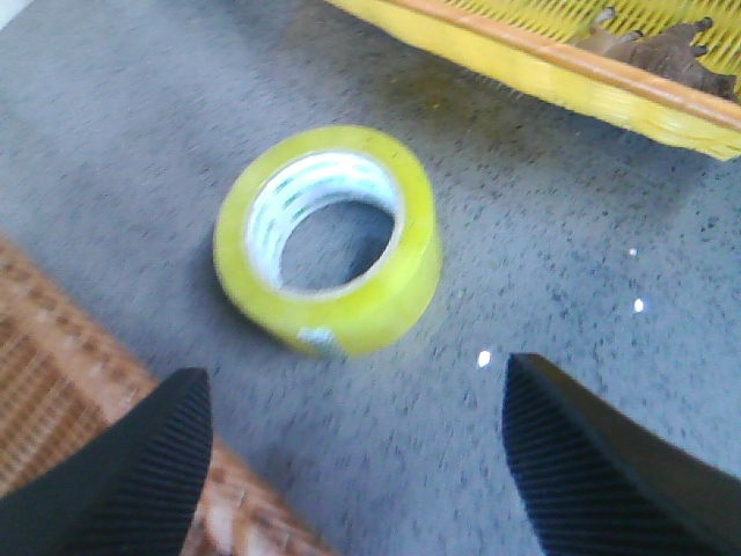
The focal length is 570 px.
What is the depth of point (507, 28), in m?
0.292
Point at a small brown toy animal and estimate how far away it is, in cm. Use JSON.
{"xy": [667, 55], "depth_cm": 29.4}
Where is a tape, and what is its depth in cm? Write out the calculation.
Pixel: (322, 167)
Edge pixels: (327, 127), (327, 355)
Span in pixels = 355 - 127 = 228 px
True span: about 11.7 cm
Depth = focal length * true span / span in pixels = 570 * 11.7 / 228 = 29.2 cm
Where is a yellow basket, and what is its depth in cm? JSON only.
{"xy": [511, 41], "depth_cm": 28.9}
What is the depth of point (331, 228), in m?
0.335
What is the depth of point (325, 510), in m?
0.268
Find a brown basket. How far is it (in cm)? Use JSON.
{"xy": [58, 350], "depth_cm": 26.0}
